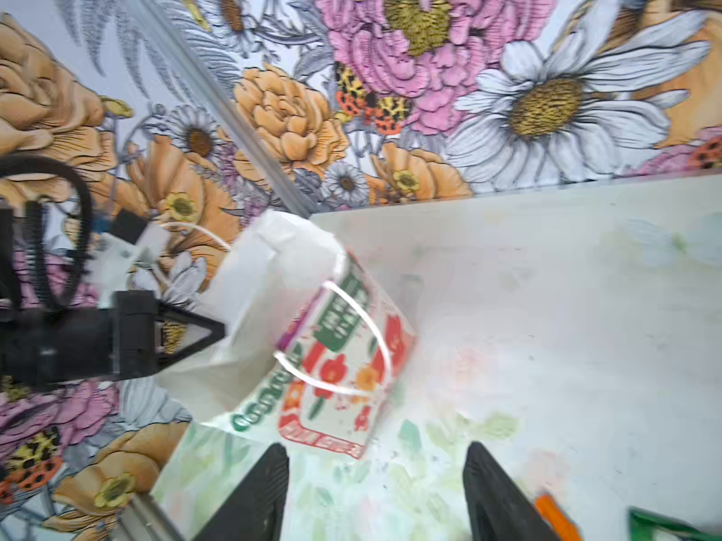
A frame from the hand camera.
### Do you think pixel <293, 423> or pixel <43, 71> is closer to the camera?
pixel <293, 423>

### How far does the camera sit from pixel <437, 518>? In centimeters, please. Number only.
34.0

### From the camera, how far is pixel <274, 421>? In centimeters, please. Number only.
30.4

